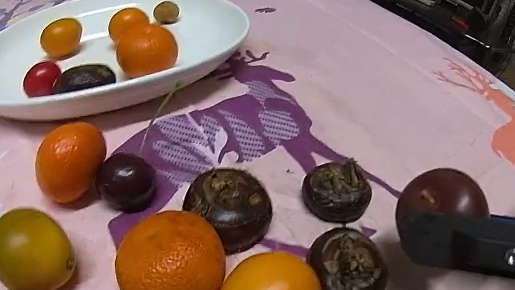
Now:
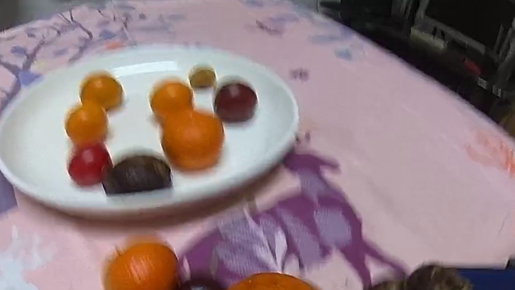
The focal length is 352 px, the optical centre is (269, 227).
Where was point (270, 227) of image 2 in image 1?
[212, 123]
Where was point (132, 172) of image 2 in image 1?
[77, 77]
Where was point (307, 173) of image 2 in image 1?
[257, 83]
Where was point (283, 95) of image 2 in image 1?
[237, 15]
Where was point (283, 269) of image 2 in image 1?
[220, 160]
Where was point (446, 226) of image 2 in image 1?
[409, 133]
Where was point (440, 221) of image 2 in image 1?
[401, 128]
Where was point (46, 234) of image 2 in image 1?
out of view
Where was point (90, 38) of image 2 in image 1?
out of view
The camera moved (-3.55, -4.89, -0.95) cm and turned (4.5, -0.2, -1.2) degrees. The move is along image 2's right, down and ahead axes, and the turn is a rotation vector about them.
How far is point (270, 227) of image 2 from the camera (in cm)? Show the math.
Same point in image 1: (212, 123)
Lens distortion: small
Corrected for the turn = (212, 123) rotated by (-4.5, 0.2, 1.2) degrees = (216, 151)
Disparity in y = 151 - 227 = -76 px
Pixels from centre = 151 - 227 = -76 px
Depth = (focal length * move down - pixels from centre * move ahead) / disparity = (352 * (-4.89) - (-76) * (-0.95)) / (-76) = (-1721.28 - 72.2) / (-76) = -1793.48 / (-76) = 23.6 cm
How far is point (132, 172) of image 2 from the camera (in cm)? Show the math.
Same point in image 1: (77, 77)
Lens distortion: too large to triangulate
Depth ≈ 20.0 cm
